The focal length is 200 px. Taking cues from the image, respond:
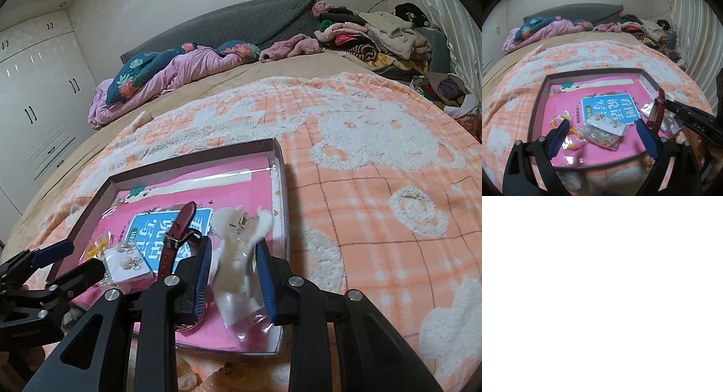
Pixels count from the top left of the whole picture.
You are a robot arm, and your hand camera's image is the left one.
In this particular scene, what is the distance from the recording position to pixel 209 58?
1142 millimetres

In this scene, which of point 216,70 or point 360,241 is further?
point 216,70

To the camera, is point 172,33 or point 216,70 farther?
point 172,33

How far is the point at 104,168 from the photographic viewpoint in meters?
0.47

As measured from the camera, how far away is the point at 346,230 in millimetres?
156

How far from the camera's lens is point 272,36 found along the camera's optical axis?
4.456 feet

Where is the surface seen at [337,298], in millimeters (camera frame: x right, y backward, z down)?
(41, -68, 43)

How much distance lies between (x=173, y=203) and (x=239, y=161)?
0.346 ft

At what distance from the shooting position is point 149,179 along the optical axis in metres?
0.31

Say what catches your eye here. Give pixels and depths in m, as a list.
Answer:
- purple quilt (183,68): 1.147 m

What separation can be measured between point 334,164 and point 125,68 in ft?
5.38

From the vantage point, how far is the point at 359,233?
149 mm

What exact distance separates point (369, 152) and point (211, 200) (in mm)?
217

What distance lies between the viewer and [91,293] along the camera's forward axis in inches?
6.69

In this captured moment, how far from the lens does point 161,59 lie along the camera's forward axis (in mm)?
1170

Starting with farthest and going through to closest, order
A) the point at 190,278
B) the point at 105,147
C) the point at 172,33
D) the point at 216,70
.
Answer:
the point at 172,33 → the point at 216,70 → the point at 105,147 → the point at 190,278

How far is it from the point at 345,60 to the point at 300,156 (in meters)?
0.89

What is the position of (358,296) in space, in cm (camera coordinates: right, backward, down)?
(4.7, -6.1, 4.0)
